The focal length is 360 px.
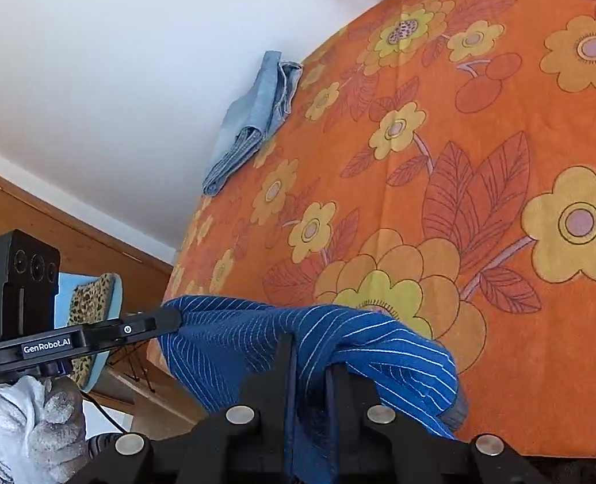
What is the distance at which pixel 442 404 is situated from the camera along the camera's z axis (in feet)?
0.39

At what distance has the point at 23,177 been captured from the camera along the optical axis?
1505 millimetres

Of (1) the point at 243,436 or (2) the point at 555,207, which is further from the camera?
(2) the point at 555,207

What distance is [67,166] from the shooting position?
4.469 ft

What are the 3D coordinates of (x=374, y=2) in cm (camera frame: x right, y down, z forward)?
(13.8, -44.6, 53.6)

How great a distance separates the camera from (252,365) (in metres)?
0.15

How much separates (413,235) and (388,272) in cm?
3.3

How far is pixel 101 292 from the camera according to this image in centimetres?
94.4

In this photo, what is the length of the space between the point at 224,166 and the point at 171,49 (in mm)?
368

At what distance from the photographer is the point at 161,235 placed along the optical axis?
1893 millimetres

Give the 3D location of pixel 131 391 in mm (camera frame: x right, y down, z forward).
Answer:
(-930, 822, 1687)

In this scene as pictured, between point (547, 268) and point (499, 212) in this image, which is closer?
point (547, 268)

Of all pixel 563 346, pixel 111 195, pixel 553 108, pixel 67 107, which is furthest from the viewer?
pixel 111 195

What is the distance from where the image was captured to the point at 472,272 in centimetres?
19.8

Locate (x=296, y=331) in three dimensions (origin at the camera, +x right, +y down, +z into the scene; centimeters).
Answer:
(-0.1, 3.0, 11.8)

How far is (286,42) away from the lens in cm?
66.5

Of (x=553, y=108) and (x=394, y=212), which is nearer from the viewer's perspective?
(x=553, y=108)

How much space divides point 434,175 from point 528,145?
0.08 m

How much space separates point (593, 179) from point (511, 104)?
100mm

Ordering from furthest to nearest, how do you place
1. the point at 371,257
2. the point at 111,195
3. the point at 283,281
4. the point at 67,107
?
the point at 111,195 > the point at 67,107 > the point at 283,281 > the point at 371,257

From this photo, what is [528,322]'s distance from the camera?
156 mm

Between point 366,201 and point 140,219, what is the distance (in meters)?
1.70

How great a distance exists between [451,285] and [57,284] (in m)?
0.31
